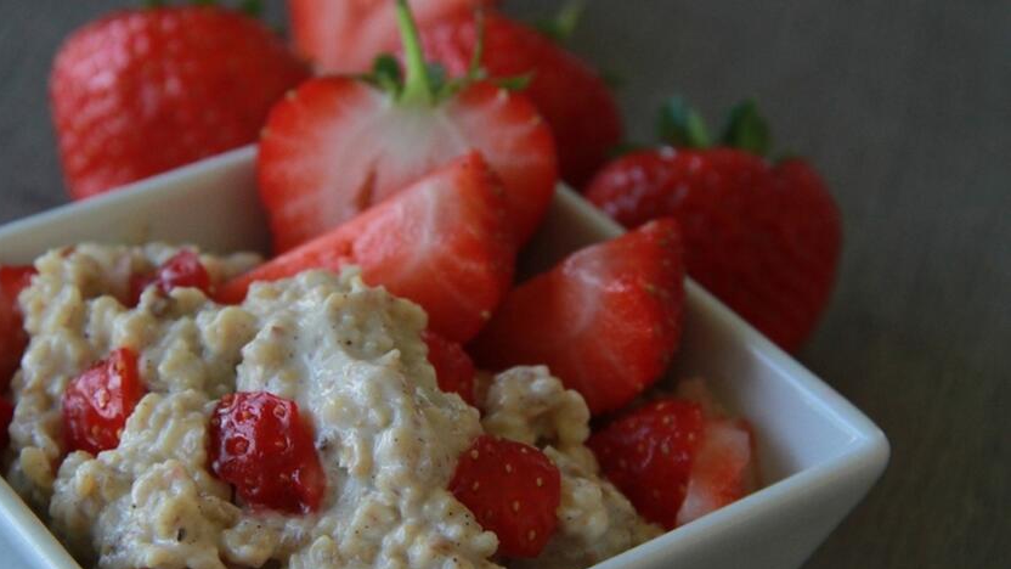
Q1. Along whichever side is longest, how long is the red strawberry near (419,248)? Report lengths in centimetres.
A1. 3.4

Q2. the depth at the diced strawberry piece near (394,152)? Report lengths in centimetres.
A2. 28.8

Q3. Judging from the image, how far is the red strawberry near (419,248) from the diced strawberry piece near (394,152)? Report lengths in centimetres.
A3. 2.6

